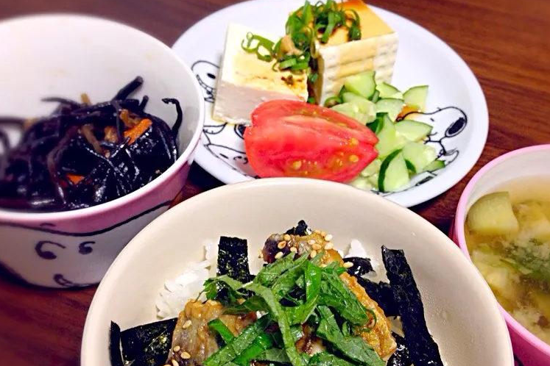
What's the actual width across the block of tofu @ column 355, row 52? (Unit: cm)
I'd say 3.9 centimeters.
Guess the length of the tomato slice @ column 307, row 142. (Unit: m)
Best guess, 0.059 meters.
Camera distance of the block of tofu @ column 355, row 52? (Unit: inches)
The depth is 12.9 inches.
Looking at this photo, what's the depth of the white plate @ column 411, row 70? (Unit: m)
0.358 meters from the camera.
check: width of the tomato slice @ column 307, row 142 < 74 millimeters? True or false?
True
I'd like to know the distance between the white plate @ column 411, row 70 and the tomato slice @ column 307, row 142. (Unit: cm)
I'd say 11.5 centimeters.
